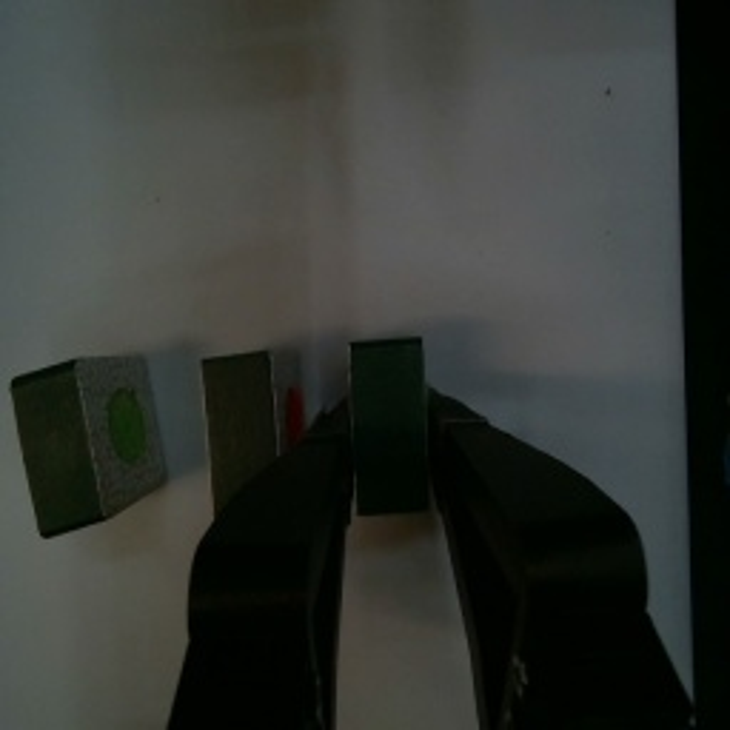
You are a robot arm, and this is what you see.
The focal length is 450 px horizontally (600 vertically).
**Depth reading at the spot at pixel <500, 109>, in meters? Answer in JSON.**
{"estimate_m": 0.154}

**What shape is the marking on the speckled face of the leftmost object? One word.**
Circle

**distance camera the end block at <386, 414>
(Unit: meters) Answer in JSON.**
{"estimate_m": 0.120}

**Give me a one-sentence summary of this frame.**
A dim view of two dark gripper fingers around a green block, with two more blocks standing to the left on a pale surface.

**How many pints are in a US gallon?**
8 pints

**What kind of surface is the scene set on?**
A plain, whitish flat surface

